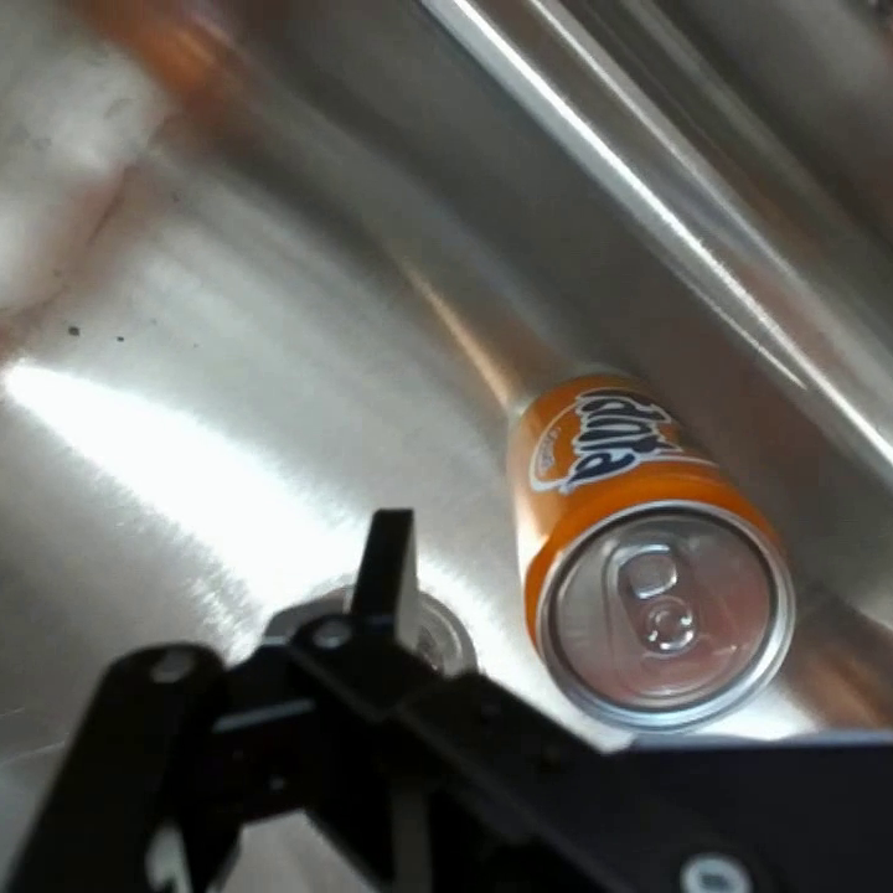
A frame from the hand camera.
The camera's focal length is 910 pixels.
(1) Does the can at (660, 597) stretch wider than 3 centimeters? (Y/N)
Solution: Y
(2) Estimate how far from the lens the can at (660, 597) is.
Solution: about 17.9 centimeters
